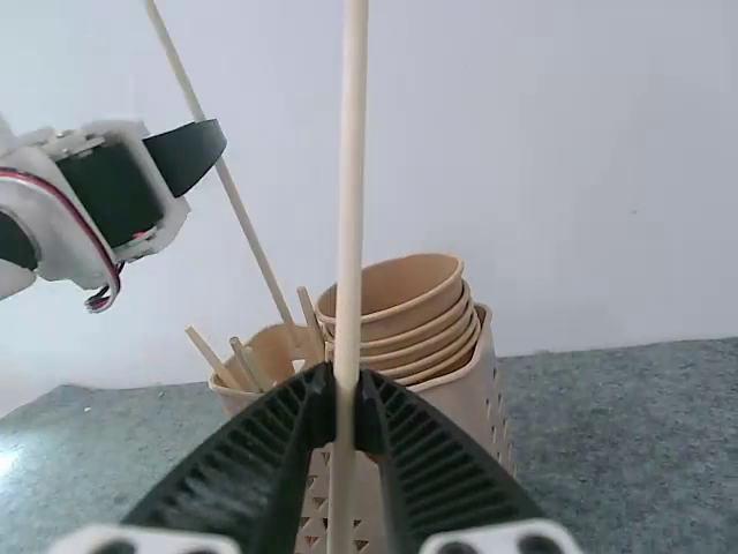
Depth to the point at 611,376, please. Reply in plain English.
Depth: 17.7 inches.
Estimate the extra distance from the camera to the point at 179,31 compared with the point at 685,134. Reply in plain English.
Estimated 3.6 inches.
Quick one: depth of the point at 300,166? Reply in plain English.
About 20.5 inches.
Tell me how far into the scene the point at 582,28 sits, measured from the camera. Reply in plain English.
It's about 15.8 inches away.
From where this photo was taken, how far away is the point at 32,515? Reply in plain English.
Its depth is about 19.9 inches.
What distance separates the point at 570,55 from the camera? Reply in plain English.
Approximately 16.3 inches.
